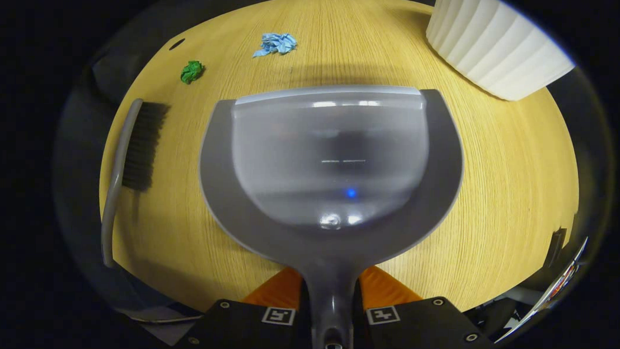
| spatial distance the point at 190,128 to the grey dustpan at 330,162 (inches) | 6.9 |
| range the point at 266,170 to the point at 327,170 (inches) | 2.0 |
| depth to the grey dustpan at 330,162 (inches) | 6.2 |
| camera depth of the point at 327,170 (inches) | 6.2 |
